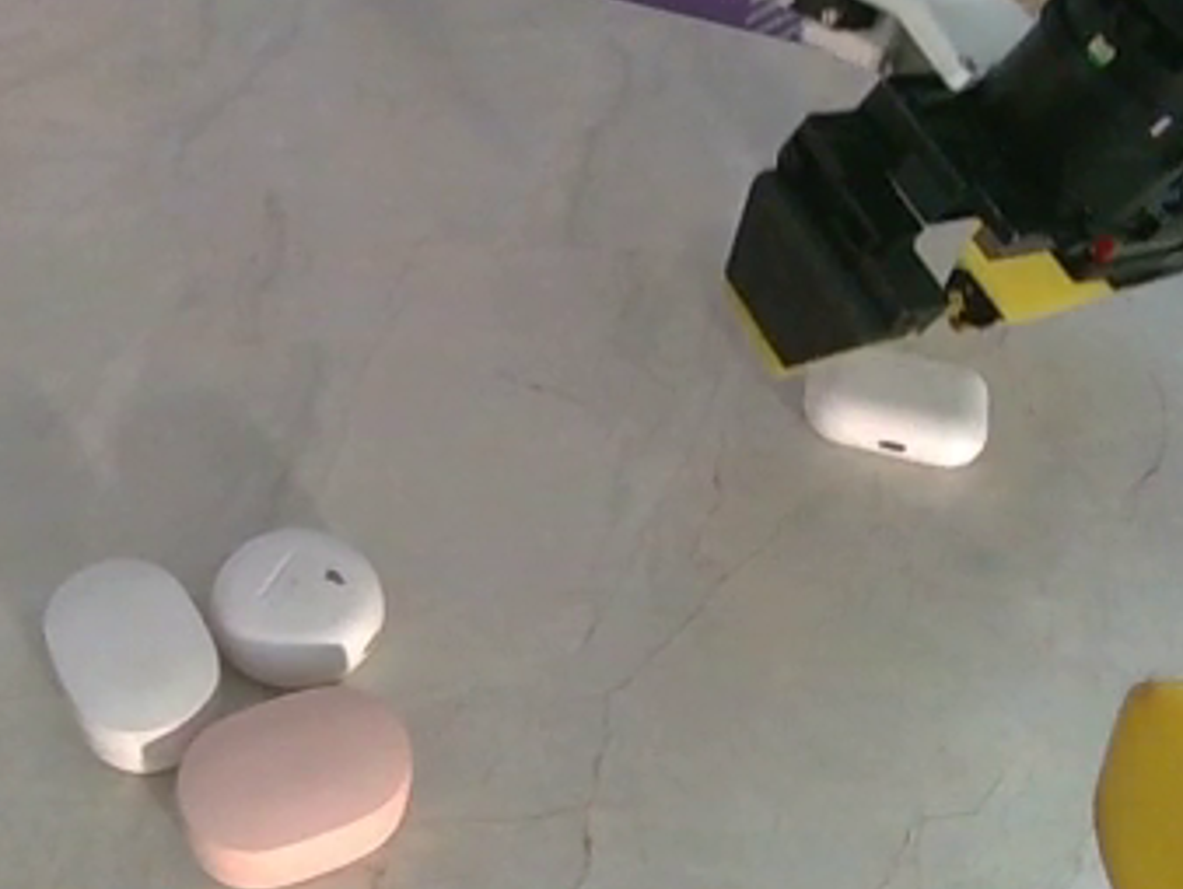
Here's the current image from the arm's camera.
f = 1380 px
Query: If you measured straight from the white pebble-shaped charging case @ 908,407 to the pink case @ 299,782 with a ruler, what would you get? I need it in inches. Number only.
Result: 9.4
Query: distance camera the white pebble-shaped charging case @ 908,407
I need it in inches. Number only.
Result: 17.9
Query: Set the gripper width for the pink case @ 299,782: how wide is it? I need it in inches. Number only.
Result: 2.2
